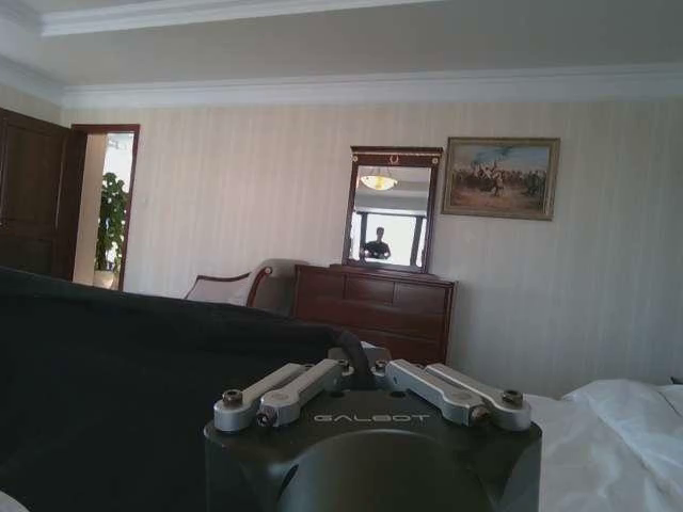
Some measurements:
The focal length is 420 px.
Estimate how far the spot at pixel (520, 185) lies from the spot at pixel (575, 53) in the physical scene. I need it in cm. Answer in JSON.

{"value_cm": 91}

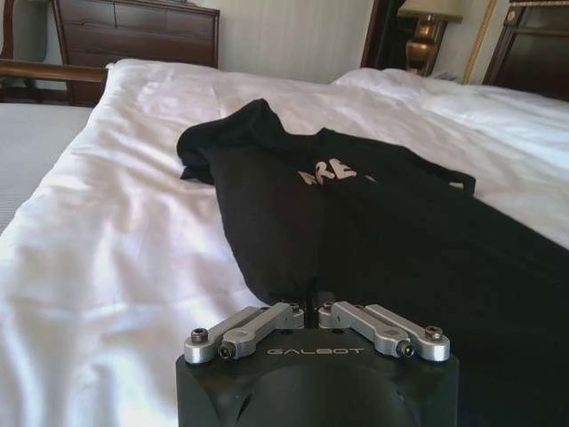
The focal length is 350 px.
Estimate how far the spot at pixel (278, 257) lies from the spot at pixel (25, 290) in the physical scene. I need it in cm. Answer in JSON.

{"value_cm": 21}

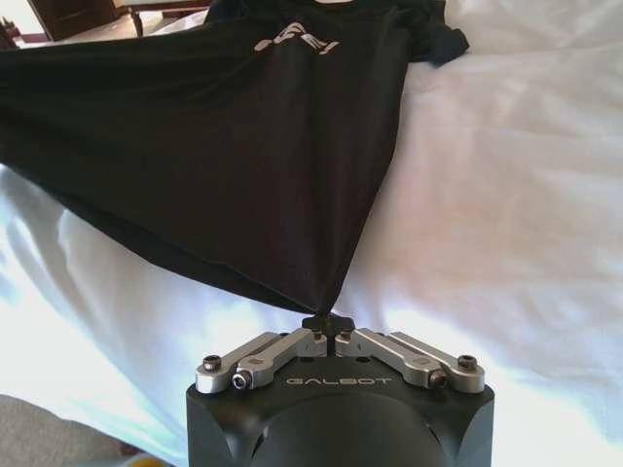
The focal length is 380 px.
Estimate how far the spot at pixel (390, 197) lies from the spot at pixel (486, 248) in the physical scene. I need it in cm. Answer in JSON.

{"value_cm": 9}

